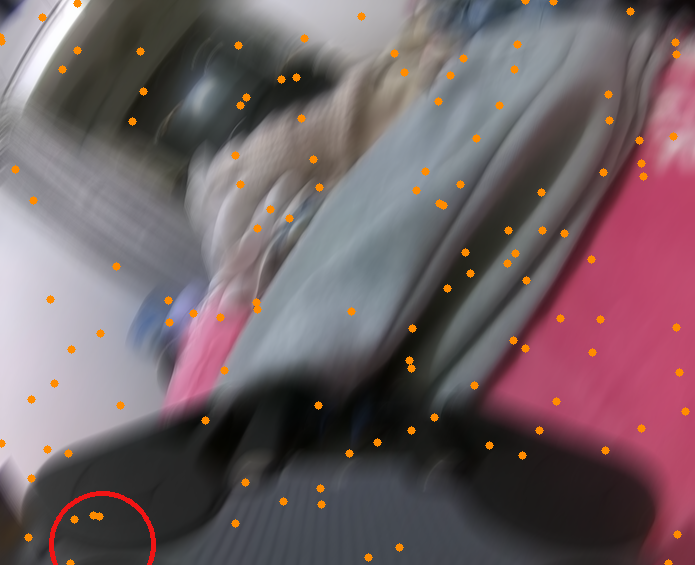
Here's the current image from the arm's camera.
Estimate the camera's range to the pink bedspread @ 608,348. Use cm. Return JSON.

{"result_cm": 8.0}

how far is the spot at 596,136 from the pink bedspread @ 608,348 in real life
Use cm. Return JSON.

{"result_cm": 8.0}

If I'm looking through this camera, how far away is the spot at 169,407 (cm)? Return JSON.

{"result_cm": 68.3}

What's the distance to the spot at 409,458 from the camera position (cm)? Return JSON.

{"result_cm": 6.1}

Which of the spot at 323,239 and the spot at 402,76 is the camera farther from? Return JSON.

{"result": "spot at 402,76"}

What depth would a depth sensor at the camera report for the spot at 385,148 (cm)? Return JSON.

{"result_cm": 24.4}

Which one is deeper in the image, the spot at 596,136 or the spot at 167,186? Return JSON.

{"result": "spot at 167,186"}

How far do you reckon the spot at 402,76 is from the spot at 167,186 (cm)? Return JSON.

{"result_cm": 267.3}

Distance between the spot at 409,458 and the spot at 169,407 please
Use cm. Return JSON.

{"result_cm": 80.2}

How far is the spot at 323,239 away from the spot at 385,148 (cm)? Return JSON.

{"result_cm": 9.2}

